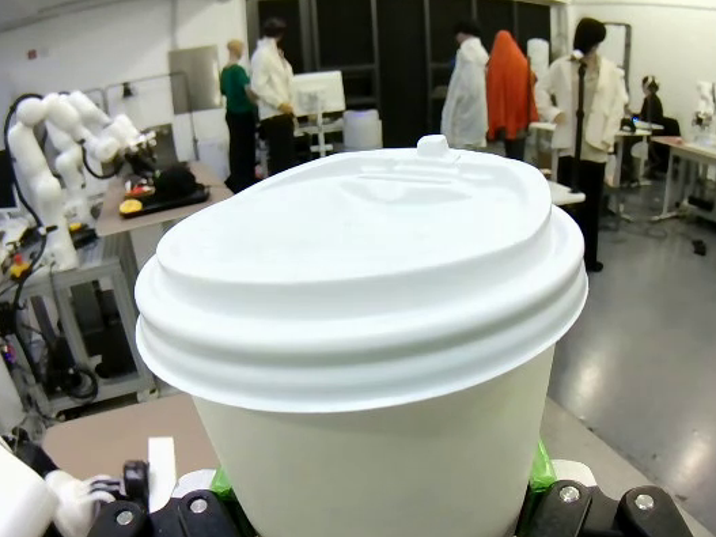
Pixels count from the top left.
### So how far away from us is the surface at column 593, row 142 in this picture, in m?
2.708 metres

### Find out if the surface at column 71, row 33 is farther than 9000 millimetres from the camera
No

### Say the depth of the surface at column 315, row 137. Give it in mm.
5101 millimetres

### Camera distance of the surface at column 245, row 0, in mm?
5621 millimetres

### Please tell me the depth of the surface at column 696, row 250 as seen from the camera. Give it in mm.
3480 millimetres

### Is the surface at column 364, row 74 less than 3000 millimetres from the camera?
No

